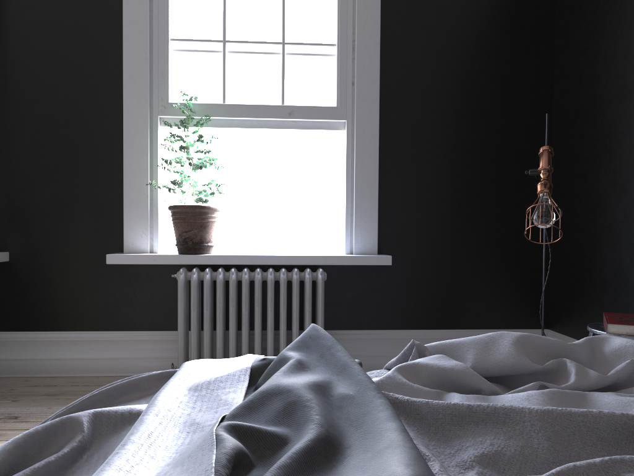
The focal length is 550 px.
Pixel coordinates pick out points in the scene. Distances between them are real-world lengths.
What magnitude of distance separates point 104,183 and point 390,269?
2234mm

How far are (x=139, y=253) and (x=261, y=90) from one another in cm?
147

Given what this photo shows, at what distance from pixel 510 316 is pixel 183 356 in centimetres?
250

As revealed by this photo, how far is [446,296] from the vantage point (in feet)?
14.0

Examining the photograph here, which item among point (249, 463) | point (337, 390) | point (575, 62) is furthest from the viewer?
point (575, 62)

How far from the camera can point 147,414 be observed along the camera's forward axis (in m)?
1.12

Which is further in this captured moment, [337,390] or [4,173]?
[4,173]

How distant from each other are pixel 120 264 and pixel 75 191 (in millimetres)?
623

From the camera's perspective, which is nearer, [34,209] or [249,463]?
[249,463]

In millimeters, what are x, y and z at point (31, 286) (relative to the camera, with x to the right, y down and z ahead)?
(-2099, 276, 4033)

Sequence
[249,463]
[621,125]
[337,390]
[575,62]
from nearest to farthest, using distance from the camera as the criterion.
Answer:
[249,463]
[337,390]
[621,125]
[575,62]

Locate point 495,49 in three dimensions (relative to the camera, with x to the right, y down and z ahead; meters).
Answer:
(1.37, -1.53, 4.22)

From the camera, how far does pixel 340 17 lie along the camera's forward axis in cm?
402

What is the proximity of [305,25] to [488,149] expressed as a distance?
1666 mm

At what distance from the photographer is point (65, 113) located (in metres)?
4.01

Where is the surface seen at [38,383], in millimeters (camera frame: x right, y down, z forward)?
(-1944, 942, 3835)

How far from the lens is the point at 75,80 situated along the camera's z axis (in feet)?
13.1

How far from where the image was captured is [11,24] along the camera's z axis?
396 centimetres

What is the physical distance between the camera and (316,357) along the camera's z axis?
1.39 m

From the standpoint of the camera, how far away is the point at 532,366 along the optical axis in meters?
1.37

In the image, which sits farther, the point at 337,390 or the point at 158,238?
the point at 158,238

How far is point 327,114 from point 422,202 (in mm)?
987

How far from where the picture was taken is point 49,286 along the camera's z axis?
4.04 meters
